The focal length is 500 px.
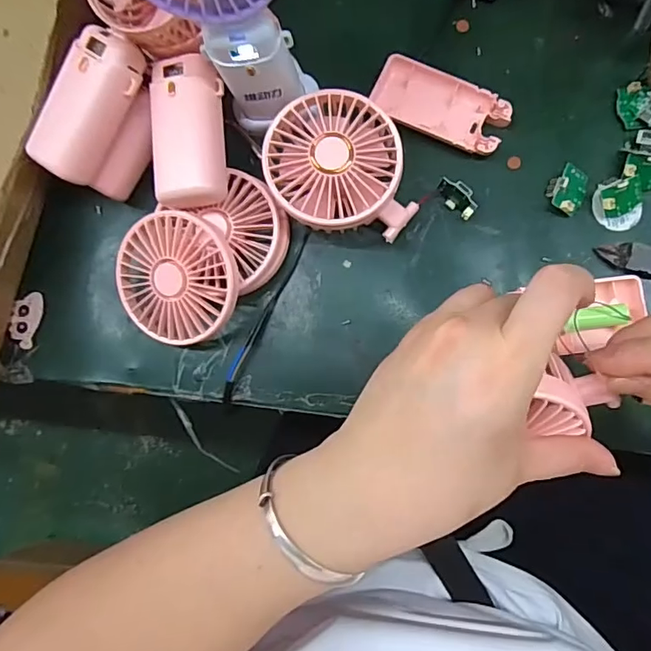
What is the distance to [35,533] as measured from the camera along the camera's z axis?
1.225m

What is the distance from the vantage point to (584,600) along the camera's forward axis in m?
0.453

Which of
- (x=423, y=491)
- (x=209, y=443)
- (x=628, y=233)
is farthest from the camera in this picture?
(x=209, y=443)

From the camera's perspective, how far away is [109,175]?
14.05 inches

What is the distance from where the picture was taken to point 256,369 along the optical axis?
359 mm

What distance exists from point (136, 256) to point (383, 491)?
0.797 ft

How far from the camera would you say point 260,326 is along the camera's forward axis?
0.361m

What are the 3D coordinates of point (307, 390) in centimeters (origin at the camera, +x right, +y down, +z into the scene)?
(-1.0, 4.4, 34.9)

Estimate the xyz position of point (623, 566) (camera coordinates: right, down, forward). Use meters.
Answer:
(0.283, 0.227, 0.449)

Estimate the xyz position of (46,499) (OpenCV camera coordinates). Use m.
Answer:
(-0.622, 0.391, 1.234)

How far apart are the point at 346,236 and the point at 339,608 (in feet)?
0.789

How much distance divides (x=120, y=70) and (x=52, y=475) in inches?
45.47

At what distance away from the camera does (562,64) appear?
1.092 feet

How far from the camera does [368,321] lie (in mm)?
347

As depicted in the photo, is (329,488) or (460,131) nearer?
(329,488)

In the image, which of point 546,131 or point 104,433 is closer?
point 546,131

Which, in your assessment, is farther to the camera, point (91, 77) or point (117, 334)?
point (117, 334)

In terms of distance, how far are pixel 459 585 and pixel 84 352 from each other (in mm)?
314

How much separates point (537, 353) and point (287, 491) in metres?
0.118

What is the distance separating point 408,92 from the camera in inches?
13.78

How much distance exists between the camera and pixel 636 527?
455 mm

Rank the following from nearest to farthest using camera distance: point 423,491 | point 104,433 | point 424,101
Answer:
1. point 423,491
2. point 424,101
3. point 104,433

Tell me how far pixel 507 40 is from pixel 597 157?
0.110m
